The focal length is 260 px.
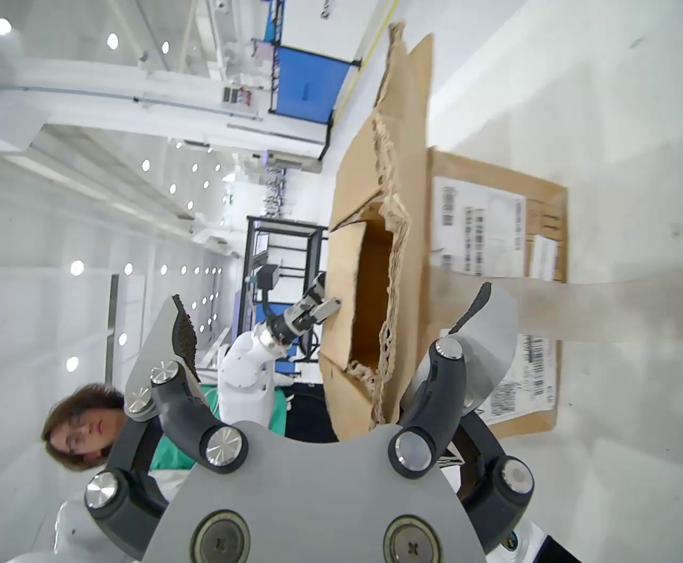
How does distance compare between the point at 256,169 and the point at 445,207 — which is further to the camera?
the point at 256,169

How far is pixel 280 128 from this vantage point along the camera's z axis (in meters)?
4.370

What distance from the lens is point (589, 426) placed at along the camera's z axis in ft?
0.675

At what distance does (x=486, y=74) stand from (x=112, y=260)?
5251 millimetres

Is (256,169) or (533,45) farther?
(256,169)

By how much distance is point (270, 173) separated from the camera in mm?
5293

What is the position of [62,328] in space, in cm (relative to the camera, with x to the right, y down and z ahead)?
(-355.4, 66.9, 318.0)

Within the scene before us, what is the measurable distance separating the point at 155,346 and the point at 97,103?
15.633 feet

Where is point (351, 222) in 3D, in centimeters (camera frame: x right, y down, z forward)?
(2.7, -8.4, 39.9)

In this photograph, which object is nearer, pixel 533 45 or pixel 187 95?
pixel 533 45

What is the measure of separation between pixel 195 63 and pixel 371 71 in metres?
3.394

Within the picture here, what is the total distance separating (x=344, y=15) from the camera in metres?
2.631

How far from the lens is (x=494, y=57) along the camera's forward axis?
13.04 inches

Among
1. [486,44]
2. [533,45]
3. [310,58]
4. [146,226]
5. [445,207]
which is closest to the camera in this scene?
[445,207]

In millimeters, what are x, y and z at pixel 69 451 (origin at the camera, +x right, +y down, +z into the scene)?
(-748, 493, 663)

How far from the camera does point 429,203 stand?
0.647 ft

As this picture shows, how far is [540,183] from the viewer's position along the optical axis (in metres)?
0.228

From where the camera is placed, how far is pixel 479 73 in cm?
35.9

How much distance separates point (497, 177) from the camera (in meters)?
0.213

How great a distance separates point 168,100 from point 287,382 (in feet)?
14.373

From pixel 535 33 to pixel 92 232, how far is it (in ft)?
16.694

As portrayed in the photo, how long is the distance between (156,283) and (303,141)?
386.9cm

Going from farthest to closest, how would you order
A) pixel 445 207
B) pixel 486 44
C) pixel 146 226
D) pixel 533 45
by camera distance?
pixel 146 226 > pixel 486 44 > pixel 533 45 > pixel 445 207
